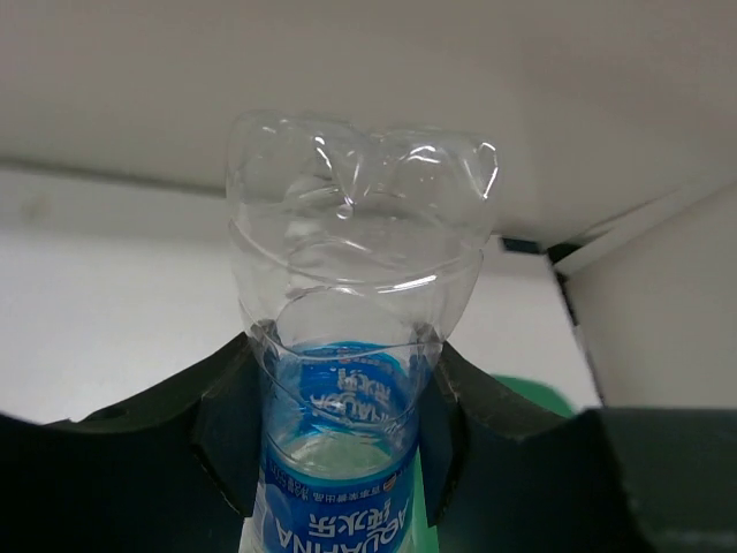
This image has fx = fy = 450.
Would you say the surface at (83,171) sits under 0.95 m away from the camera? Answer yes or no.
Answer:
Yes
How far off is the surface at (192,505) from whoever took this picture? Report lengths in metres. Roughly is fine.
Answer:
0.07 m
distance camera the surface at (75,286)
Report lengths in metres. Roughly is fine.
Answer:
0.49 m
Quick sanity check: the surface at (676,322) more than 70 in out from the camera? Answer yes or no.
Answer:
No
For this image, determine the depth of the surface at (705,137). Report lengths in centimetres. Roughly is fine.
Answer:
62 cm
